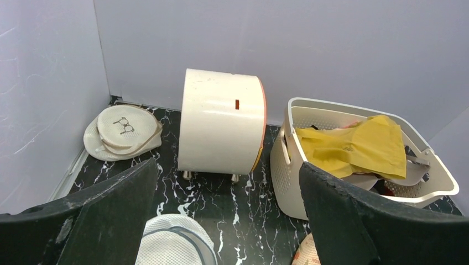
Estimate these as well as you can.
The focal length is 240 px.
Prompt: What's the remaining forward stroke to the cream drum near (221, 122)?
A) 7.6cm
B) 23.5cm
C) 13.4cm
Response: B

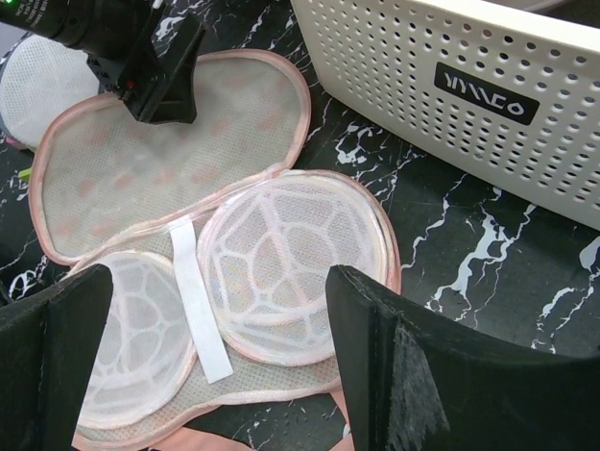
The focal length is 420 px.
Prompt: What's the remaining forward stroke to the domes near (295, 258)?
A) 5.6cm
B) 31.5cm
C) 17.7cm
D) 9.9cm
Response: D

